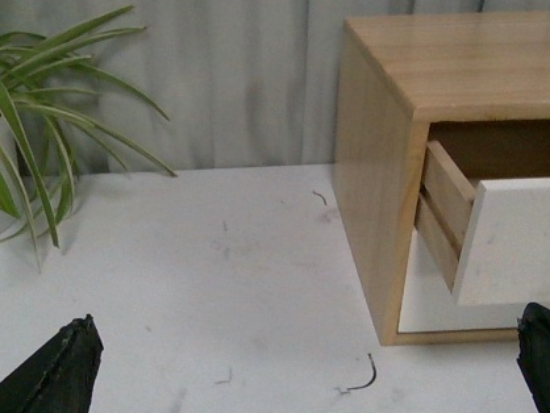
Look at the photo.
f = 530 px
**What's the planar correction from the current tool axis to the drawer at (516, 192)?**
right: 126 mm, down: 57 mm

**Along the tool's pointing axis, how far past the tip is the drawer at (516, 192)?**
149 mm

